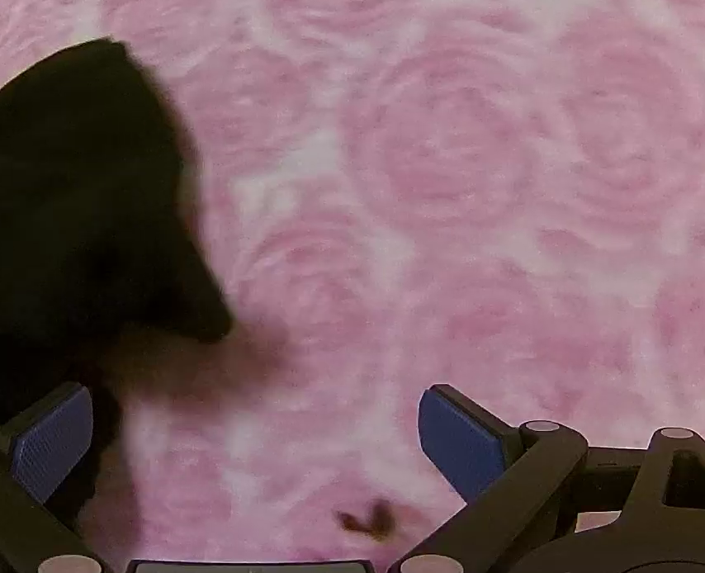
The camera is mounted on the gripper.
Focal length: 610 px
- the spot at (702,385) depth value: 10.6 in.
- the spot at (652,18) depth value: 12.0 in.
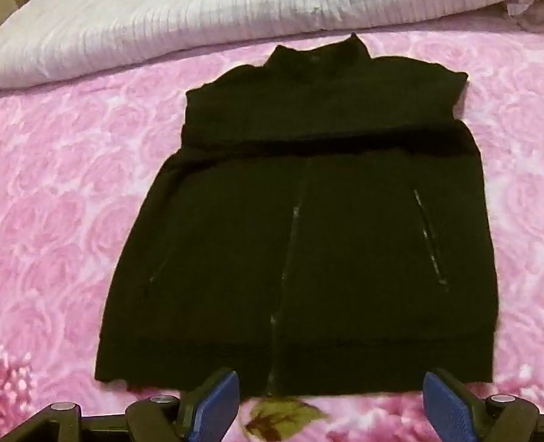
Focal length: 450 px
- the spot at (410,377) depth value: 16.7 in.
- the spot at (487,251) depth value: 19.5 in.
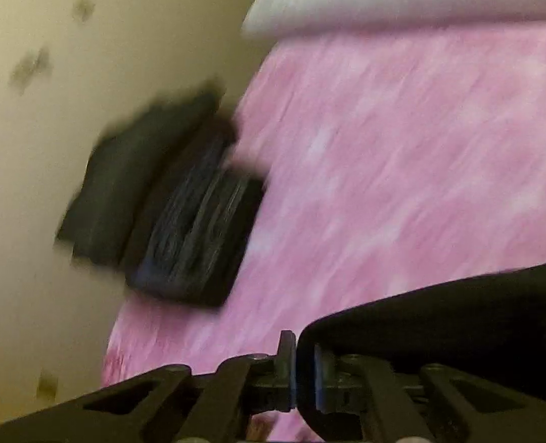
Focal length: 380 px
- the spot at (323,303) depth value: 17.7 in.
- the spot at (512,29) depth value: 20.1 in.
